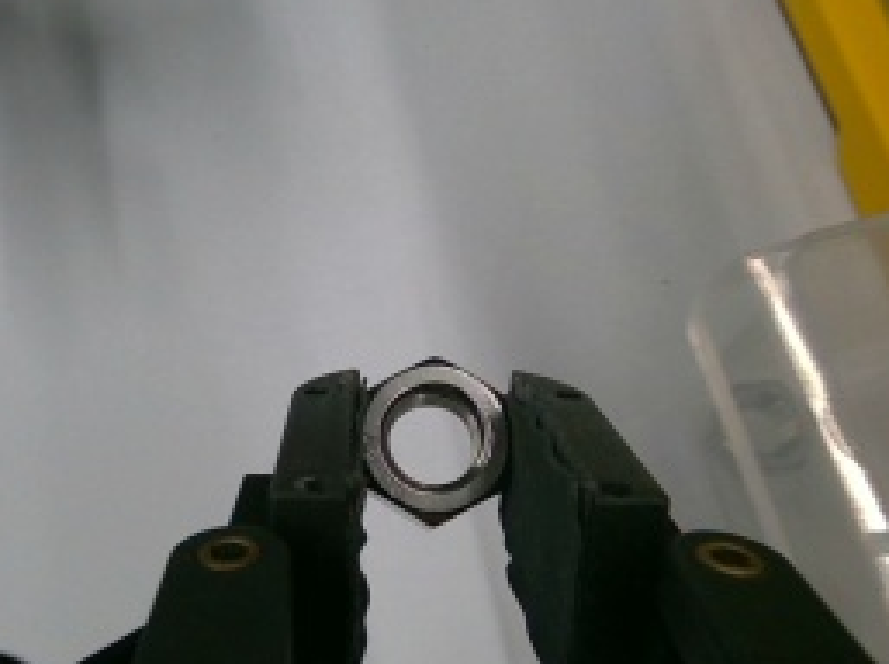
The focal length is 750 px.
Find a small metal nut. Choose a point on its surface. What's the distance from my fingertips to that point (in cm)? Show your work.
Where the fingertips would meet: pixel (418, 420), depth ≈ 11.2 cm
Small metal nut: pixel (427, 385), depth ≈ 9.5 cm
Forward = object depth - fingertip depth = 9.5 - 11.2 = -1.7 cm
Right of the fingertips ≈ 0.0 cm
Down from the fingertips ≈ -0.5 cm
Distance = √(forward² + right² + down²) = √((-1.7)² + 0.0² + (-0.5)²) = 1.8 cm
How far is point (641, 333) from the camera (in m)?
0.218
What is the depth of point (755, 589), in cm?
6.4
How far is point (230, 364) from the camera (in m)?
0.233
